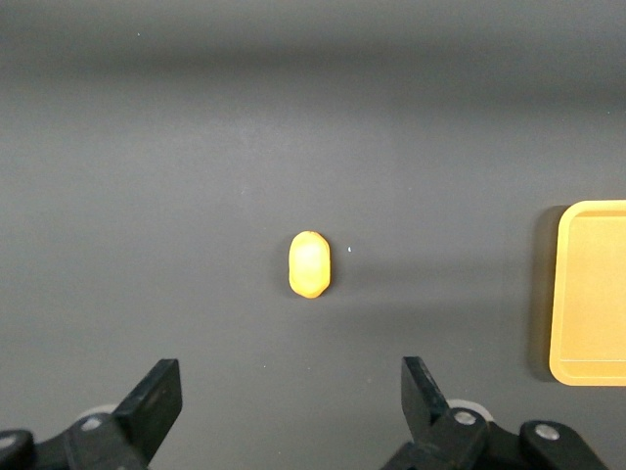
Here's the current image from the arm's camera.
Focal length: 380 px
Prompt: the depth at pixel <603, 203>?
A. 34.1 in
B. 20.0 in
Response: B. 20.0 in

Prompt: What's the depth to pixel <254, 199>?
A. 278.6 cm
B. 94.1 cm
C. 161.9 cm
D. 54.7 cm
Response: D. 54.7 cm

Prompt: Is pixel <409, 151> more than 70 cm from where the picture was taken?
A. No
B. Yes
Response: A. No

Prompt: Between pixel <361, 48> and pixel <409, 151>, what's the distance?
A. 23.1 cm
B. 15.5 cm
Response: B. 15.5 cm

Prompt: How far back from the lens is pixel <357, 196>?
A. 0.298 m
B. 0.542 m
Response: B. 0.542 m

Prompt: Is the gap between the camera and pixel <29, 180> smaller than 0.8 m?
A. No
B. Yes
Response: B. Yes

